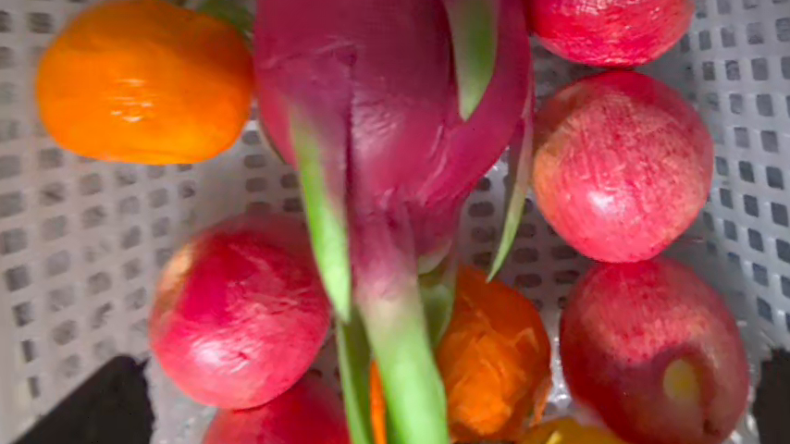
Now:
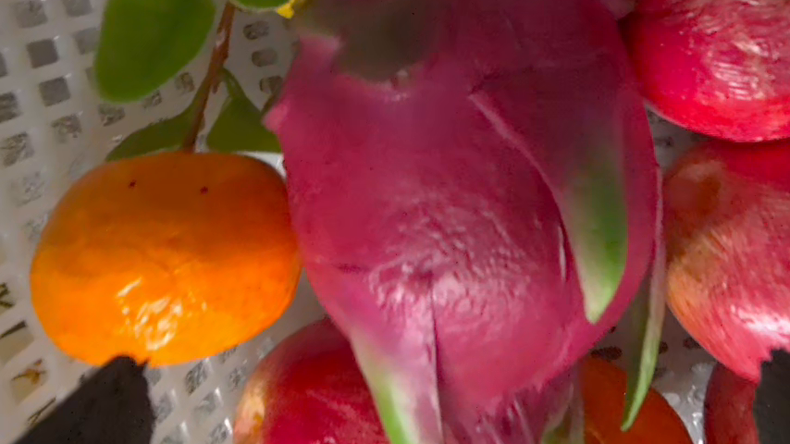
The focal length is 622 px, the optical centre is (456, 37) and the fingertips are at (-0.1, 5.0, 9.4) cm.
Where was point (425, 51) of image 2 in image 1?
out of view
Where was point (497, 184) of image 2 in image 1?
[408, 2]
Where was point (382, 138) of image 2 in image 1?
out of view
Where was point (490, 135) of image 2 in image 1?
out of view
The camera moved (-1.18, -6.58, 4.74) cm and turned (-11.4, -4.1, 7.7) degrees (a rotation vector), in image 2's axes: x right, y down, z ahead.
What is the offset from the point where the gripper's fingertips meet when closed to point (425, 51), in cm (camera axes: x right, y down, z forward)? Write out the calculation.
In image 1: out of view, so can't triangulate
Estimated depth ≈ 11.7 cm
Right of the camera = (x - centre x) × depth / focal length = (425 - 456) × 11.7 / 622 = -0.6 cm
Down from the camera = (y - centre y) × depth / focal length = (51 - 37) × 11.7 / 622 = 0.3 cm
From the fingertips = (right, down, depth) - fingertips = (-0.6, 0.3, 11.7) - (-0.1, 5.0, 9.4) = (-0.5, -4.7, 2.3) cm
Between the fingers? no
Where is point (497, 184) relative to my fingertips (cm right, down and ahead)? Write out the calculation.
In image 1: (408, 2)
Lens distortion: small
With the camera's turn undone = (408, 2) rotated by (11.4, 4.1, -7.7) degrees = (439, -121)
Disparity in y = -121 - 184 = -305 px
Pixels from centre = -121 - 37 = -158 px
Depth = (focal length × move down - pixels from centre × move ahead) / disparity = (622 × (-6.58) - (-158) × 4.74) / (-305) = (-4092.76 - (-748.92)) / (-305) = -3343.84 / (-305) = 11.0 cm
Right of the camera ≈ 0.7 cm
Down from the camera ≈ 2.4 cm
From the fingertips = (right, down, depth) - fingertips = (0.7, 2.4, 11.0) - (-0.1, 5.0, 9.4) = (0.8, -2.6, 1.6) cm
Between the fingers? no
